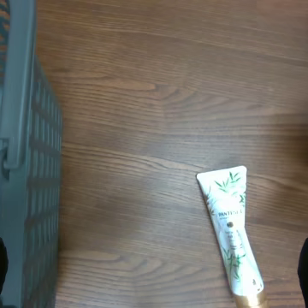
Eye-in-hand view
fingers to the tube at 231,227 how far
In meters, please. 0.355 meters.
